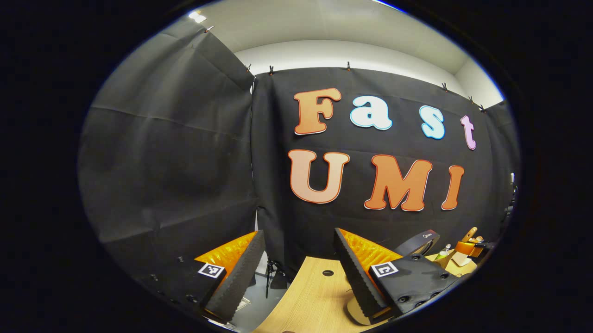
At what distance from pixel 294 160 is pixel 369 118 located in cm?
51.3

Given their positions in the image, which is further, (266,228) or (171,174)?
(266,228)

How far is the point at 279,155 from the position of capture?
92.4cm

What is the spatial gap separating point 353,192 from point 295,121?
0.575 metres

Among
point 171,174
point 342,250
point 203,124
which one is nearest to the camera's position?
point 342,250

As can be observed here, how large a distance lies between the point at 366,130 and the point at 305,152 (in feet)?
1.231

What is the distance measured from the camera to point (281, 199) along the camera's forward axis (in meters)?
0.942

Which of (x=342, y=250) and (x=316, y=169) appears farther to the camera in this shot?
(x=316, y=169)

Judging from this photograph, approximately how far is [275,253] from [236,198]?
2.090 feet

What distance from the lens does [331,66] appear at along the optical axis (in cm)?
79.9

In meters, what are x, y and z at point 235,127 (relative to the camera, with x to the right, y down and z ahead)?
(-0.347, -0.263, 0.767)

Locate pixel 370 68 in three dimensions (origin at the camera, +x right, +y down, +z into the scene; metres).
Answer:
(0.519, -0.796, 0.715)

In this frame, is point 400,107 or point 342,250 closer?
point 342,250

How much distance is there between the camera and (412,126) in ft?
2.049

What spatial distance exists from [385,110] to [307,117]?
1.534ft

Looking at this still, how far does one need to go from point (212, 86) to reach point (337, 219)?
104.0 cm

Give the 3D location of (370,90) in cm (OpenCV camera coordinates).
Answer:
(45.3, -53.6, 71.0)

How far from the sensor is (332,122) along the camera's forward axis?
2.575 ft

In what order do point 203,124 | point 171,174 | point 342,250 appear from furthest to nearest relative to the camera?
point 203,124
point 171,174
point 342,250

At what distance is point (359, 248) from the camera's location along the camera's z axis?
0.336 ft

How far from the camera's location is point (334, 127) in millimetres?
780

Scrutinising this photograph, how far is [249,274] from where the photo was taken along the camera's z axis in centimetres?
8.5

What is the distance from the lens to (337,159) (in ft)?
2.519
